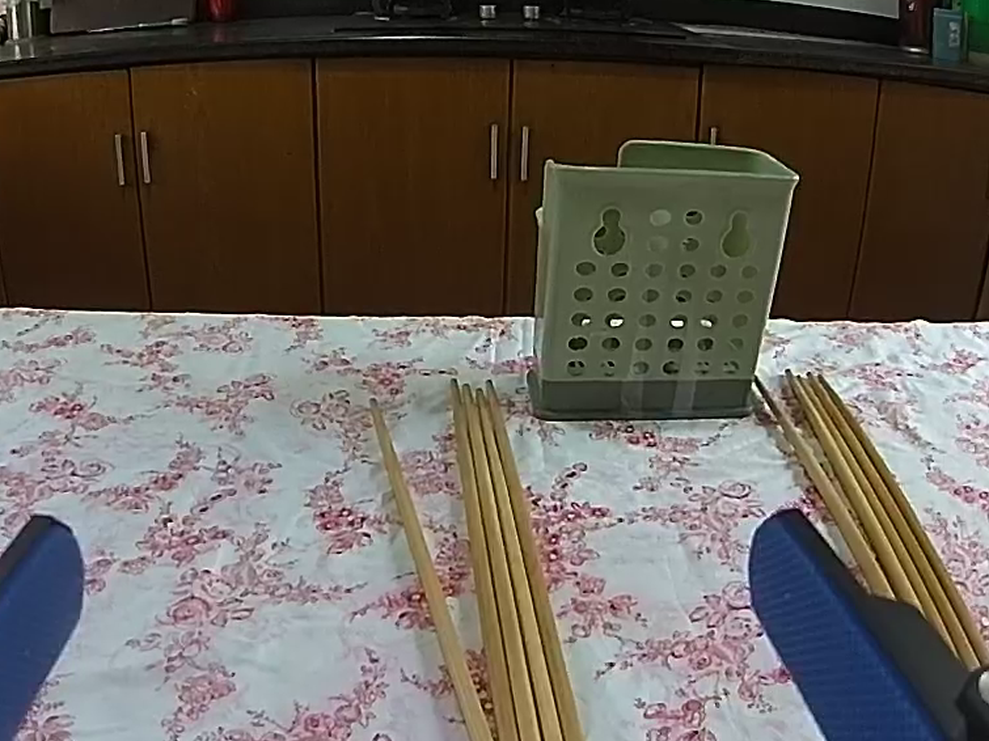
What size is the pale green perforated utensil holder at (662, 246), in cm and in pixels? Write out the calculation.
Real span ≈ 15.4 cm
Edges: (656, 416), (670, 142)
Span in pixels = √((670 - 656)² + (416 - 142)²) = 274 px
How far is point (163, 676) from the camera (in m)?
0.26
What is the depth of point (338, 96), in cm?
150.2
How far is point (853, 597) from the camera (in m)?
0.09
